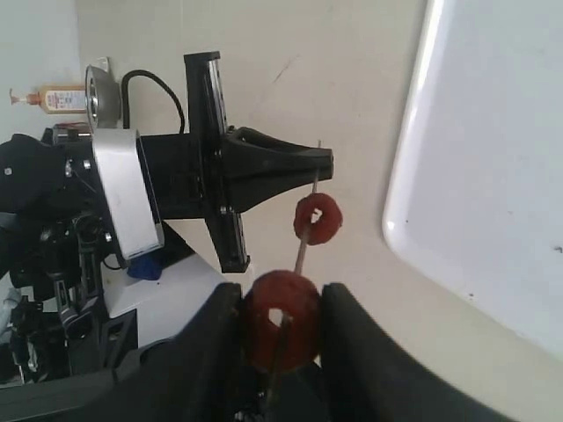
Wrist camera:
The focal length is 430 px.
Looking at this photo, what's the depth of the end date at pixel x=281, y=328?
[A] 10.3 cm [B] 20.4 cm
A
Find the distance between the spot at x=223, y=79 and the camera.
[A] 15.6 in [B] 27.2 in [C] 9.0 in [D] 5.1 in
B
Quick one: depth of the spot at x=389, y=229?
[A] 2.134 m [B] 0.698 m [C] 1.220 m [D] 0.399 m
D
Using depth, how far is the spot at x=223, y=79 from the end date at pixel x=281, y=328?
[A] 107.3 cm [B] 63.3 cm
B
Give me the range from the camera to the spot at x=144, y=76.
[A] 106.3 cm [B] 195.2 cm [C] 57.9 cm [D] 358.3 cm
A
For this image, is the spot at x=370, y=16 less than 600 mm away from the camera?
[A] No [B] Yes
B
